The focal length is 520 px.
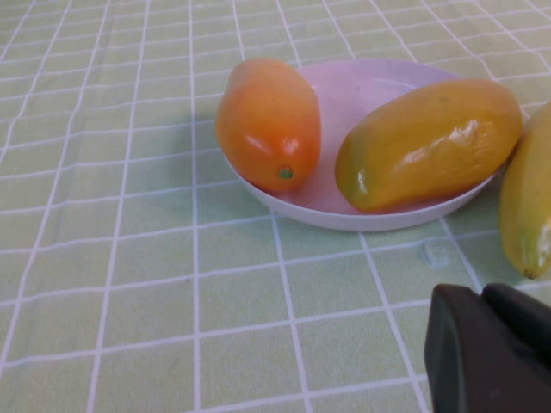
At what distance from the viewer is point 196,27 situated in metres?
0.533

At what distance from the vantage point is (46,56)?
20.39 inches

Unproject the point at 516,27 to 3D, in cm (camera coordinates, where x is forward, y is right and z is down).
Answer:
(46.9, 21.8, -16.7)

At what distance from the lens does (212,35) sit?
20.29 inches

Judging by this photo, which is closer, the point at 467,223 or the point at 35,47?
the point at 467,223

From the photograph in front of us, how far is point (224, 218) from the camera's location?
0.318 meters

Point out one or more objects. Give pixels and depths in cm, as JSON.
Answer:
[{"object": "pink plate", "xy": [362, 82], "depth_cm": 40.5}]

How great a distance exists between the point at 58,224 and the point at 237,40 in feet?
0.867

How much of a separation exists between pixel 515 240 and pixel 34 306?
24.6cm

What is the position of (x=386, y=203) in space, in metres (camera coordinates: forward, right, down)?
(0.270, 0.060, -0.005)

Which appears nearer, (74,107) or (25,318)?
(25,318)

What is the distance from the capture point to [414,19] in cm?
50.0

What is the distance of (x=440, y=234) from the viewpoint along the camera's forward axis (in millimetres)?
291

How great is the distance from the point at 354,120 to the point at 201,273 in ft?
0.553

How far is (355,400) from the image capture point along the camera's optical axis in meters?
0.225

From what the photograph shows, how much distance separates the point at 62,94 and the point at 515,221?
379mm

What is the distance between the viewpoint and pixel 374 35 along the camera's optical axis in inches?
18.94

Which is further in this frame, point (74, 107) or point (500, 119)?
point (74, 107)
